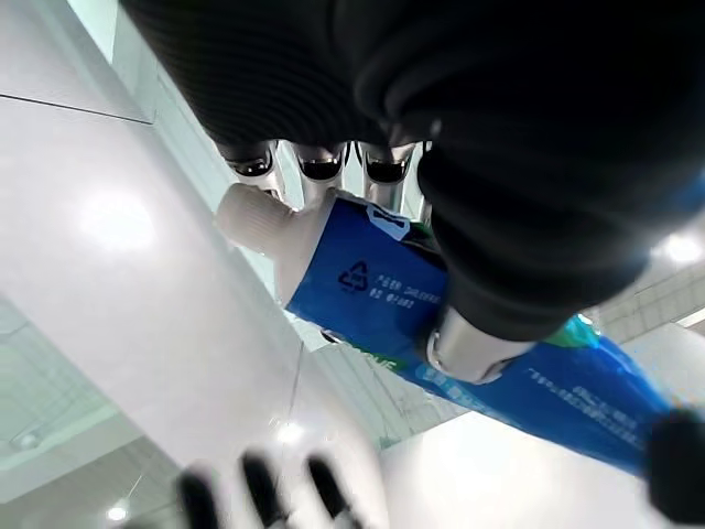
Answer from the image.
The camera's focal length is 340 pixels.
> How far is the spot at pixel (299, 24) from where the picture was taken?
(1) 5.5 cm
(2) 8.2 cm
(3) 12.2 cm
(1)
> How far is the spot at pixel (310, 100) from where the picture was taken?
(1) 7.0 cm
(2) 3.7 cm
(1)
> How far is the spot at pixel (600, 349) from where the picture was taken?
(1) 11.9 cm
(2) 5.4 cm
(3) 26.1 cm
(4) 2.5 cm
(1)
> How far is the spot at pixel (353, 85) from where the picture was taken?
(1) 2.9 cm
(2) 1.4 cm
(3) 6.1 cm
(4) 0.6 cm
(3)
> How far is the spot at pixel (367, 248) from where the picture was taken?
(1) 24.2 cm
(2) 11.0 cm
(2)
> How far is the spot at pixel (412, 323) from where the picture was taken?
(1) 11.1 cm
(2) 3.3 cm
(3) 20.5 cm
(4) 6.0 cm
(1)
